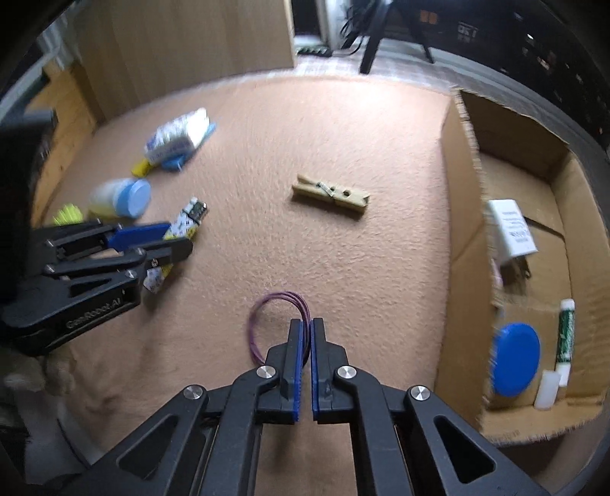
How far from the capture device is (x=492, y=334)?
71mm

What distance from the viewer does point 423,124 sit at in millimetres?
201

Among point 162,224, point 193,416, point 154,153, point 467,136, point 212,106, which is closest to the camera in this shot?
point 193,416

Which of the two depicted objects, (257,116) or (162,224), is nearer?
(162,224)

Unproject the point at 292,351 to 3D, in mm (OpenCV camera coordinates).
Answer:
(-6, 36, 92)

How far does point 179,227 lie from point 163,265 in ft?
0.132

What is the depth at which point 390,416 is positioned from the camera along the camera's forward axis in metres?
0.055

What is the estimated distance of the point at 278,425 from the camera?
125 millimetres

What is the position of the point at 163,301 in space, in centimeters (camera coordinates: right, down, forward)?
(-11.8, 3.1, 16.8)

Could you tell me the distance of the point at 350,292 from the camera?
15.1cm

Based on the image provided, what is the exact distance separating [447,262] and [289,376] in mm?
137

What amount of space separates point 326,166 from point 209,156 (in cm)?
13.2

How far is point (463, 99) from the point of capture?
13.9 cm

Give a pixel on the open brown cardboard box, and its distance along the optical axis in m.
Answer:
(461, 198), 0.130 m

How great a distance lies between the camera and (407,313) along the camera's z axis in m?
0.141

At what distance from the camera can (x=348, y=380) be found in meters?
0.073

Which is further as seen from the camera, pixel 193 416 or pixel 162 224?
pixel 162 224

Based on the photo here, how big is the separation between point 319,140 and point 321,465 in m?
0.269
